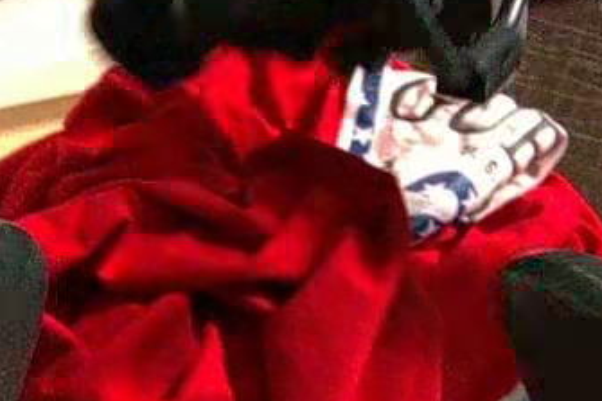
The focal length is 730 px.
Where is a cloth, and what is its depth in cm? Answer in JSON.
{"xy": [464, 159], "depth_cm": 33.1}
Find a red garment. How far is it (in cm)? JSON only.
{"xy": [245, 304], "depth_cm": 23.7}
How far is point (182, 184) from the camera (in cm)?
25.5
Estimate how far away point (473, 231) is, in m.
0.310
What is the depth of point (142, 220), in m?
0.250
